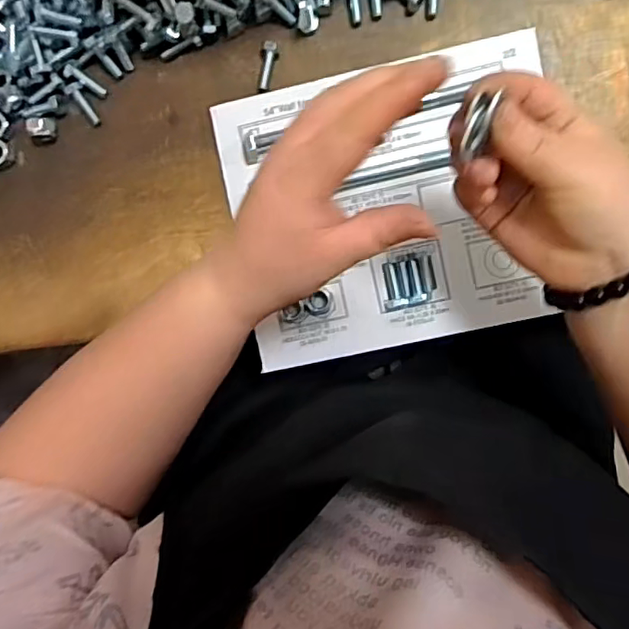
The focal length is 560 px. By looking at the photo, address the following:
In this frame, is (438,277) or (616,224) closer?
(616,224)

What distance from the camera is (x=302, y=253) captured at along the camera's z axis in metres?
0.248

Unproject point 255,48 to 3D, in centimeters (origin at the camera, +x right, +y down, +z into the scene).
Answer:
(-4.1, -18.5, 39.2)

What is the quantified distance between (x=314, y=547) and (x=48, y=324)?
0.297 meters

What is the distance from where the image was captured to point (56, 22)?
14.77 inches

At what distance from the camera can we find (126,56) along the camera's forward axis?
389 mm

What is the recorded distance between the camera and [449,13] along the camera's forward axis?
38.0 centimetres

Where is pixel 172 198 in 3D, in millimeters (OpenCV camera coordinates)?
(-103, -85, 408)

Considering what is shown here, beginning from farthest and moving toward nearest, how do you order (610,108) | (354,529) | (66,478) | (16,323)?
(16,323) → (610,108) → (66,478) → (354,529)

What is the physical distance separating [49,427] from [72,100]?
24.0 cm

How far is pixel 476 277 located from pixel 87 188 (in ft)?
0.938

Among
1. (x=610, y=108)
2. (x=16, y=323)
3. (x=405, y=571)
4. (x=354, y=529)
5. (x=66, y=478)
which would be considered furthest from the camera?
(x=16, y=323)

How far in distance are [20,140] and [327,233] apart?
28.8cm

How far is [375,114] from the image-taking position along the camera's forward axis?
0.217 meters

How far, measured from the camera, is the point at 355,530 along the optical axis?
22.9cm

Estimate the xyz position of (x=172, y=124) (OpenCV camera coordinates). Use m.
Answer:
(-0.101, -0.136, 0.402)

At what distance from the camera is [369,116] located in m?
0.217

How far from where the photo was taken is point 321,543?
22.2 cm

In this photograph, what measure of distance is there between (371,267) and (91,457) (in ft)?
0.701

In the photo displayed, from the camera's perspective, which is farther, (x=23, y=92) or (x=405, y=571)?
(x=23, y=92)

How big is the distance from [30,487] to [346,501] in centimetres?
15.5

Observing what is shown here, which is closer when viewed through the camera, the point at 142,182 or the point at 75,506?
the point at 75,506

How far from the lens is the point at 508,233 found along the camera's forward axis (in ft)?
0.932
